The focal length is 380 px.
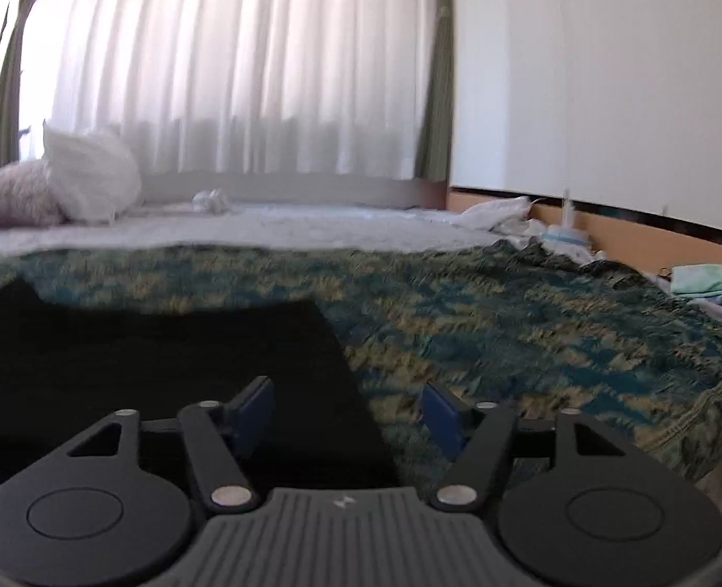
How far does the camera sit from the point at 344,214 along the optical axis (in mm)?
1343

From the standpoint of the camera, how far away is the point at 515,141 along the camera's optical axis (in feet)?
4.10

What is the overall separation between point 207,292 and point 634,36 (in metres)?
1.18

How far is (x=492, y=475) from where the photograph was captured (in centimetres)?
6.2

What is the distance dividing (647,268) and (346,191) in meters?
1.37

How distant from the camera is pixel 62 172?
0.86m

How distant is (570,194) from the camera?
3.365 feet

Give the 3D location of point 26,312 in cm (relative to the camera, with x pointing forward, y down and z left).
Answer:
(24.1, 1.8, 28.9)

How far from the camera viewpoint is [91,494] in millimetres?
47

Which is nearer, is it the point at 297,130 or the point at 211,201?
the point at 211,201

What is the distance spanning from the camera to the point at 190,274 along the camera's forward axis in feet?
1.57

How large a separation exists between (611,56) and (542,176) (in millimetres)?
480

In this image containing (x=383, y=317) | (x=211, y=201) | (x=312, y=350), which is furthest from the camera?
(x=211, y=201)

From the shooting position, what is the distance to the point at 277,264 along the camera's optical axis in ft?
1.89

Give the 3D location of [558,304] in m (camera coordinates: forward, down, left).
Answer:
(0.426, 0.014, -0.240)

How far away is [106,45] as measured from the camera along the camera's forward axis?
4.129 feet

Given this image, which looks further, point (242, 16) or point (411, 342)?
point (242, 16)

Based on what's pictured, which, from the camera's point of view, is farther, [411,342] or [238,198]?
[238,198]

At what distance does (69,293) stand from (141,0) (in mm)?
1803

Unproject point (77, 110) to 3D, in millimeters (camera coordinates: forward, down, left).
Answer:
(1316, -872, 1341)

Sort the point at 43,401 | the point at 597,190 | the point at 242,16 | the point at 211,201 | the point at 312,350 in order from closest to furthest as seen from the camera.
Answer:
1. the point at 43,401
2. the point at 312,350
3. the point at 597,190
4. the point at 211,201
5. the point at 242,16

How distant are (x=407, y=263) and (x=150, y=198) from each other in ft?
4.71

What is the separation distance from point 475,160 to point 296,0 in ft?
3.83
